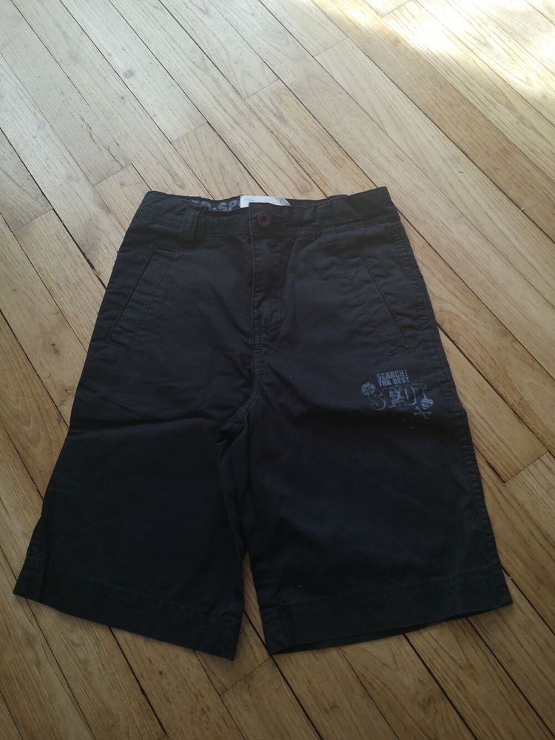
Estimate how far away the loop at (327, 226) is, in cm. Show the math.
Endpoints: (329, 198), (326, 247)
Actual span ~ 5.8 cm
Span in pixels = sqrt((329 - 326)**2 + (247 - 198)**2) = 49 px
Focal length ~ 580 px
Depth = focal length * actual span / span in pixels = 580 * 5.8 / 49 = 68.7 cm
